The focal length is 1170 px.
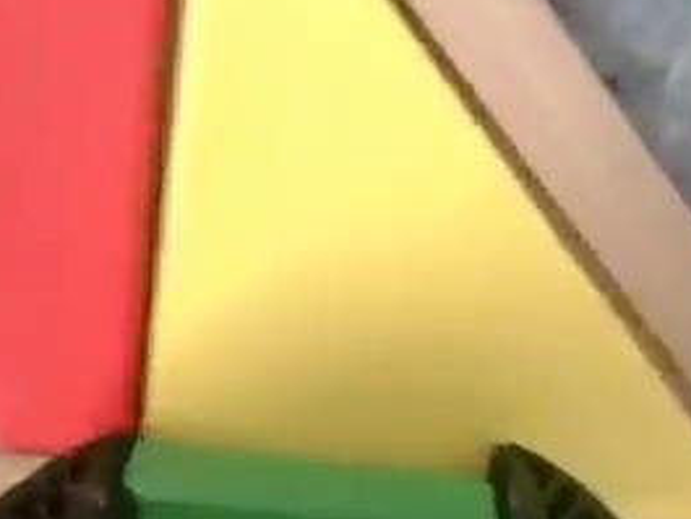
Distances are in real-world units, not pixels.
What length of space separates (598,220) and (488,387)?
20 mm

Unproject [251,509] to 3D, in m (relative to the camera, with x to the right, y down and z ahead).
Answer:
(-0.009, 0.023, 0.108)

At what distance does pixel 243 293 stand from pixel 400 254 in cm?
1.6

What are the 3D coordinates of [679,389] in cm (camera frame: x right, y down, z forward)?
(3.4, 1.4, 12.3)

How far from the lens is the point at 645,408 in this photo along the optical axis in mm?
122

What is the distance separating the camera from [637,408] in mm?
122

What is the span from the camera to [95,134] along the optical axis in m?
0.107

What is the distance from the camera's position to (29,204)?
10.9 cm

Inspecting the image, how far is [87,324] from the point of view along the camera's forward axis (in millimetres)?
114

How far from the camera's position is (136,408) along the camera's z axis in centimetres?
11.8

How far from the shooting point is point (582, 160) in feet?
0.373

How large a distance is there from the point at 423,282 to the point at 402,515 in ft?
0.074

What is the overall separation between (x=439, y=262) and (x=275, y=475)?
0.086 ft

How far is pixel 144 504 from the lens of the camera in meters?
0.108

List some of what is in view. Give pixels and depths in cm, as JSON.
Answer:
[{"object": "yellow triangle", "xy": [358, 296], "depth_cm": 11.5}]
